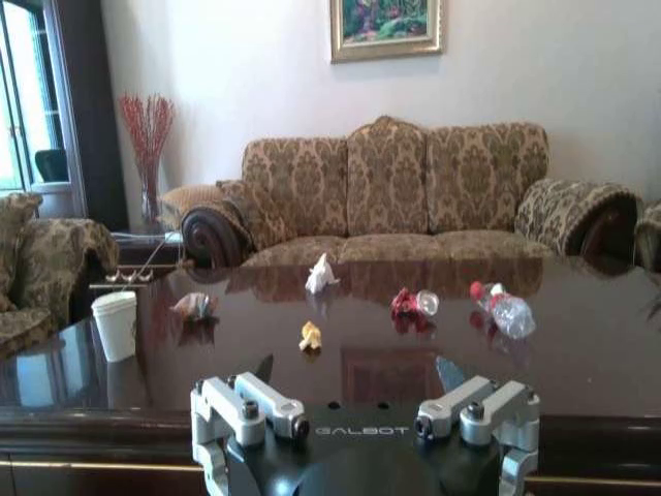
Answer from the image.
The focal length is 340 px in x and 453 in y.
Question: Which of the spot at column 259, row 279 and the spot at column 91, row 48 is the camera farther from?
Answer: spot at column 91, row 48

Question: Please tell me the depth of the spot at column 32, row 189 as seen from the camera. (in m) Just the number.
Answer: 2.42

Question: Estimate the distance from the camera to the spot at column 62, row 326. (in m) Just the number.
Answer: 1.28

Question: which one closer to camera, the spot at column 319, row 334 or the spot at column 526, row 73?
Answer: spot at column 319, row 334

